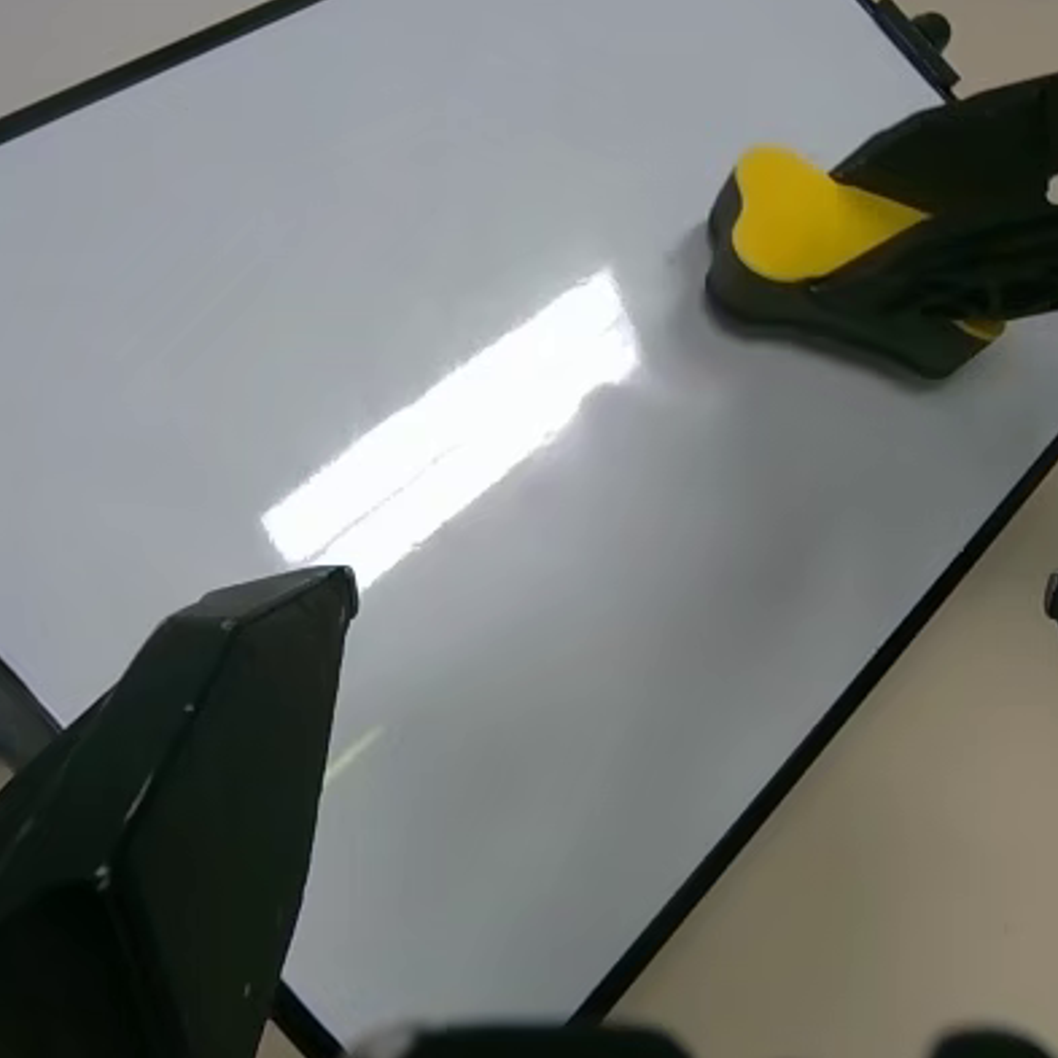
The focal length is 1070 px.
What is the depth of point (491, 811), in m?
0.193
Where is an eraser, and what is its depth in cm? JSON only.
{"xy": [795, 227], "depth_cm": 23.5}
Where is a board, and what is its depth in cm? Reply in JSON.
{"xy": [297, 270], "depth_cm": 21.3}
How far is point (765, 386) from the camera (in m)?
0.247
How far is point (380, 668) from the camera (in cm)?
19.4
